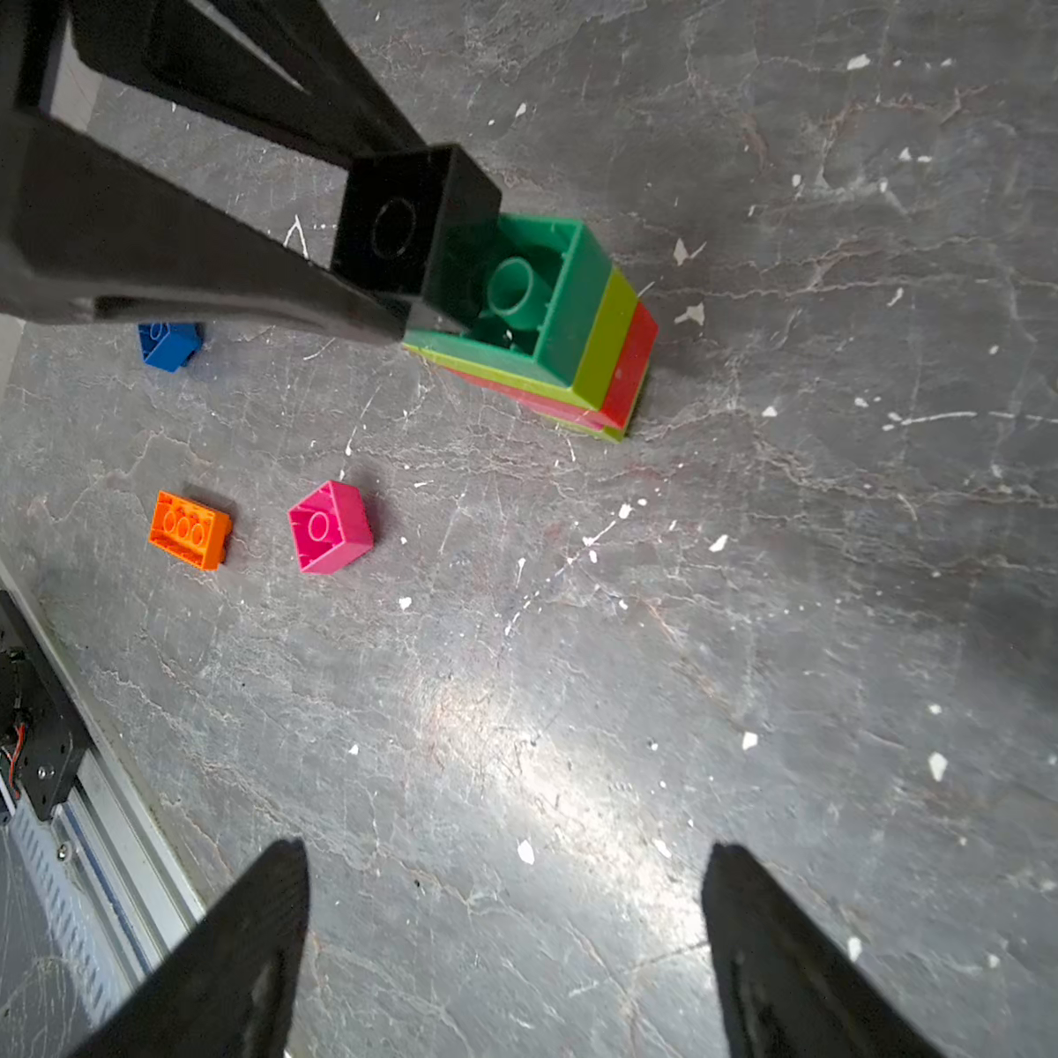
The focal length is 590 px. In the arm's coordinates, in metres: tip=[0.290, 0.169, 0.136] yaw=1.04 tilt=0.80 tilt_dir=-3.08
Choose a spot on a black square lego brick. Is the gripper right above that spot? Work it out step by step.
Black square lego brick: at (407, 222)
Going straight down, the gripper lands at: (705, 749)
Gap right in the image ≈ -0.034 m
Gap up in the image ≈ 0.121 m
Image right, in the arm's axes = (cos(yaw), sin(yaw)) = (cos(1.04), sin(1.04)) = (0.506, 0.862)
Image up, in the arm's axes = (-sin(yaw), cos(yaw)) = (-0.862, 0.506)
Move = gap right * image right + gap up * image up = -0.034 * (0.506, 0.862) + 0.121 * (-0.862, 0.506) = (-0.122, 0.032) m
Goal = tip + move = (0.290, 0.169) + (-0.122, 0.032) = (0.168, 0.201) m
Length of the move = sqrt((-0.122)^2 + 0.032^2) = 0.126 m
Lined up (within 0.02 m)? 0.126 >= 0.02, so no
